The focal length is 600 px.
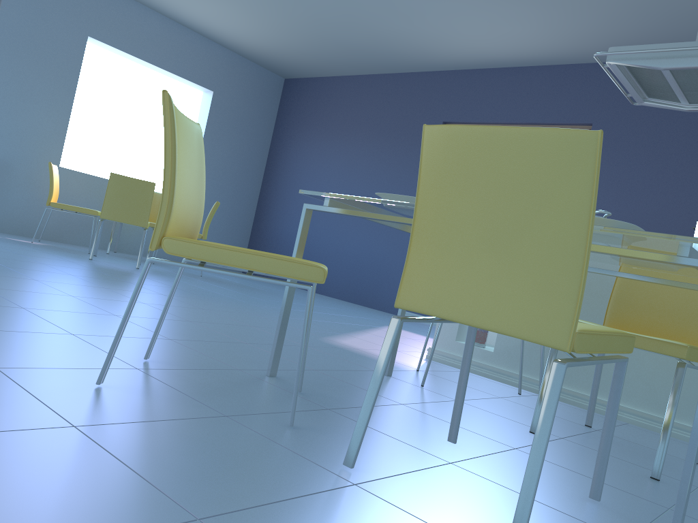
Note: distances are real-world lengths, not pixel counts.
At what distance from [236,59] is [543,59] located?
352cm

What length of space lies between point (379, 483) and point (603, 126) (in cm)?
459

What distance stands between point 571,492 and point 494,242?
2.19 ft

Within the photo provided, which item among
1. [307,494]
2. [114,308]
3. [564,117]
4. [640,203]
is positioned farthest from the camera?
[564,117]

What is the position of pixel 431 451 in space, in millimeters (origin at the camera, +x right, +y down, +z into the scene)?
(198, 456, 1448)

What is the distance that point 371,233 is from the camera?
20.9 ft

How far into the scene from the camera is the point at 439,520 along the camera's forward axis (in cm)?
104

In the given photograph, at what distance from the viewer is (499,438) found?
68.2 inches

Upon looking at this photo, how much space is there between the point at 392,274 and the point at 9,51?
4.00 m

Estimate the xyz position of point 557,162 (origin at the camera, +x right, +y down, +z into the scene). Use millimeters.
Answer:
(351, -167, 1020)

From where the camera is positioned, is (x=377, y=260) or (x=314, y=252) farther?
(x=314, y=252)

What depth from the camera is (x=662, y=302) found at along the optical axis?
2.07 metres

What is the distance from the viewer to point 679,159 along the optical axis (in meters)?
4.57

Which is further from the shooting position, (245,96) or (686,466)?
(245,96)

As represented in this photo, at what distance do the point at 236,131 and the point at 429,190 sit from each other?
6317 millimetres

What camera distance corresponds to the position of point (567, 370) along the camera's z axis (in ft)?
8.89

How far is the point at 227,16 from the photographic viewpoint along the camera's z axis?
5.87 m

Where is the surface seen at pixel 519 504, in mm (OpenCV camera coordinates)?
(279, 399, 993)

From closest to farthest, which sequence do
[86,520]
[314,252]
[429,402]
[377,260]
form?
[86,520] → [429,402] → [377,260] → [314,252]

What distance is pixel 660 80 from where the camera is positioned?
2893 millimetres

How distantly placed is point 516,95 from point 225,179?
346 centimetres

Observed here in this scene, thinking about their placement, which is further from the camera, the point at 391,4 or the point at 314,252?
the point at 314,252

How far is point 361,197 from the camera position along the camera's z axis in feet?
5.59
